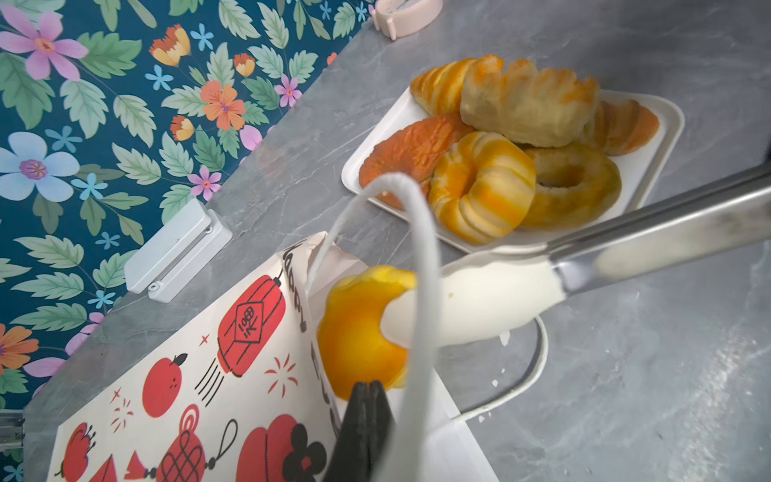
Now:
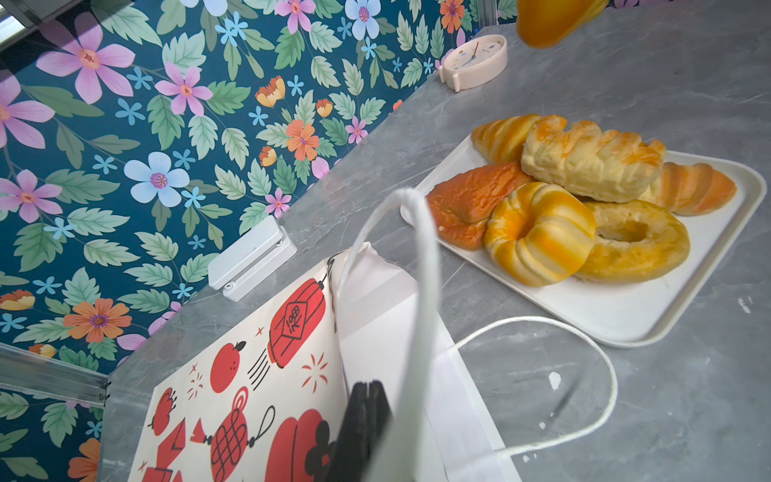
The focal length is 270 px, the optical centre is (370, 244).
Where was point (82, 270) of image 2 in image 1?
out of view
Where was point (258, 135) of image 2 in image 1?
[164, 102]
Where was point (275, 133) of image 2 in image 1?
[186, 98]
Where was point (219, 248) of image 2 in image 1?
[140, 244]
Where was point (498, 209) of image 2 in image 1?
[440, 166]
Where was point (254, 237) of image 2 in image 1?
[177, 226]
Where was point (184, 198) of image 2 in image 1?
[78, 188]
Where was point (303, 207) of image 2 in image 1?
[236, 184]
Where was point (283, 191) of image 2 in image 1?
[210, 169]
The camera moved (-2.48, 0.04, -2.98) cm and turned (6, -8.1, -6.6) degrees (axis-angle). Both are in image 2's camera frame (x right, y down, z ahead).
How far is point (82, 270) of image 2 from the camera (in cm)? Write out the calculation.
Same point in image 1: out of view, so can't triangulate
Estimated depth ~ 45.3 cm
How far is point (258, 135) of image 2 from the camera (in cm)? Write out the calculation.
Same point in image 1: (164, 102)
Lens distortion: small, but non-square pixels can throw off triangulation
Estimated depth ~ 53.2 cm
